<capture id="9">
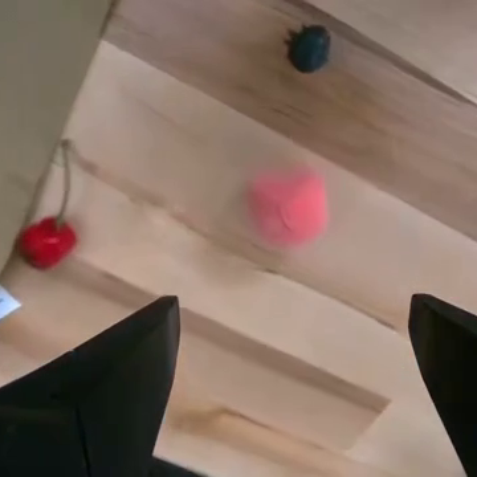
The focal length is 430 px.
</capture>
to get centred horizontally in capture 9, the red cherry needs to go right.
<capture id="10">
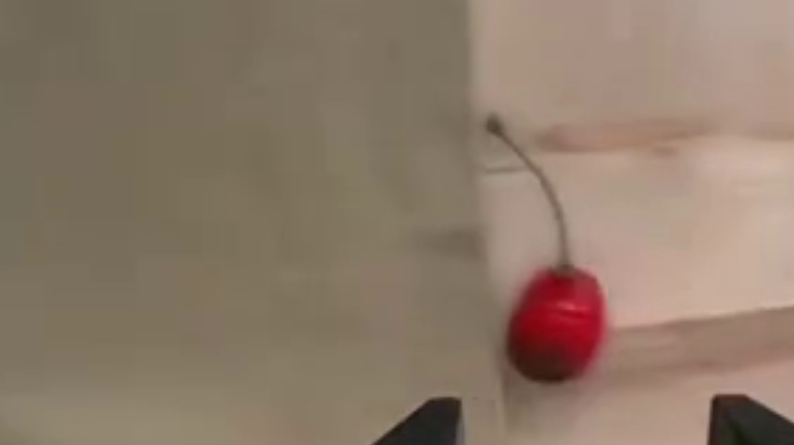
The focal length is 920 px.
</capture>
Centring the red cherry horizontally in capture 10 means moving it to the left.
